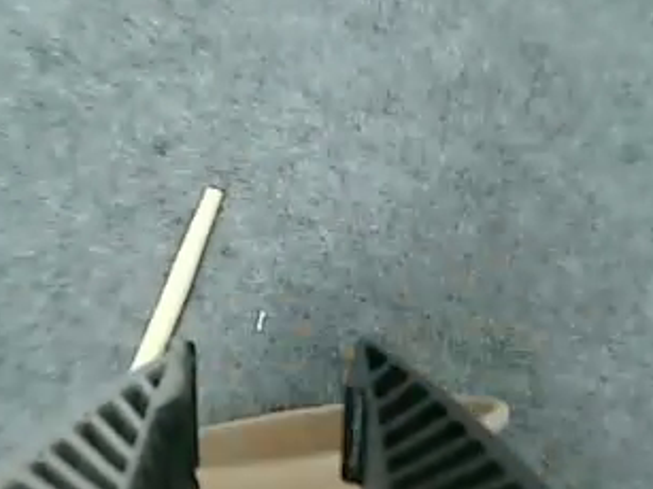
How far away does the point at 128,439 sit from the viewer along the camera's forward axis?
10.9 centimetres

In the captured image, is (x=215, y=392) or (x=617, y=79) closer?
(x=215, y=392)

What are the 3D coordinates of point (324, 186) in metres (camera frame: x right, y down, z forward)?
(-0.001, -0.015, 0.242)

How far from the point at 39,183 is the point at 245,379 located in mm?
67

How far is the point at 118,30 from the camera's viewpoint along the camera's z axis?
0.777ft

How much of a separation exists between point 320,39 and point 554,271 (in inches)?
3.38

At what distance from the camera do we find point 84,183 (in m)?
0.23

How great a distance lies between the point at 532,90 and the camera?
265 millimetres

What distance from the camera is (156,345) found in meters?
0.22

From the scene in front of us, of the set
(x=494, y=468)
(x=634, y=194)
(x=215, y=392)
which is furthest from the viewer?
(x=634, y=194)

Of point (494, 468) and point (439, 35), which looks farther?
point (439, 35)

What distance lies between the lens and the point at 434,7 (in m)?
0.26

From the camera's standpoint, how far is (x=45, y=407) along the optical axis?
8.28 inches

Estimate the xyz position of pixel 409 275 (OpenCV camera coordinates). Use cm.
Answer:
(2.1, 0.8, 24.2)

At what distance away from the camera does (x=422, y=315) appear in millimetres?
240

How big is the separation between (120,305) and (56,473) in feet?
0.40

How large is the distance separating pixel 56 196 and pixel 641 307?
152 millimetres

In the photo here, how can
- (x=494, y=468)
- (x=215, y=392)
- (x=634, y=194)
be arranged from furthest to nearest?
(x=634, y=194)
(x=215, y=392)
(x=494, y=468)

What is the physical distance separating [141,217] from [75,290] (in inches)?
0.92

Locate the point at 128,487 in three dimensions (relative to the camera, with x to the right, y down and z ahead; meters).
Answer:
(-0.021, 0.025, 0.100)

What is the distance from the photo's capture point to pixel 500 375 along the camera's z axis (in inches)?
9.51

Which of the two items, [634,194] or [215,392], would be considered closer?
[215,392]
